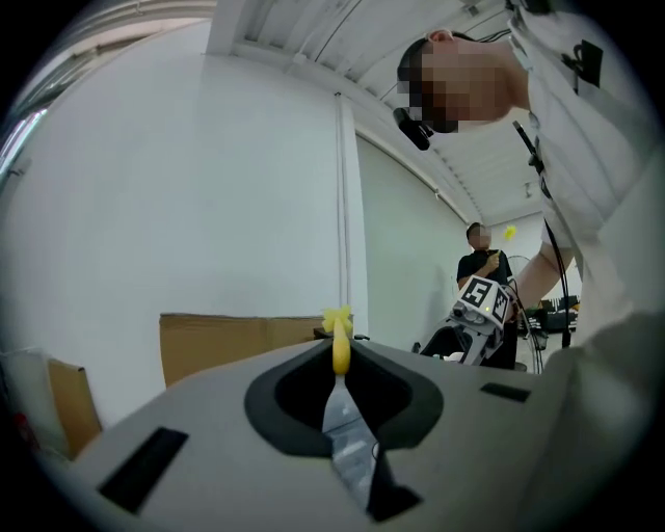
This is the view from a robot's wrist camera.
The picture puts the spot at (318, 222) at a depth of 63 cm.
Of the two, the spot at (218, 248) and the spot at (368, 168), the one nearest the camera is the spot at (218, 248).
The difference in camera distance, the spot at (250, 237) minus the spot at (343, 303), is -14 cm.
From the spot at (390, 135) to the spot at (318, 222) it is 156 cm.
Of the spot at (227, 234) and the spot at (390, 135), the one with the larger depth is the spot at (390, 135).
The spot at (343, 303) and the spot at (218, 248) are 48 cm apart.
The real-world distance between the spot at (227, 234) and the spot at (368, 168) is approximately 130 cm.
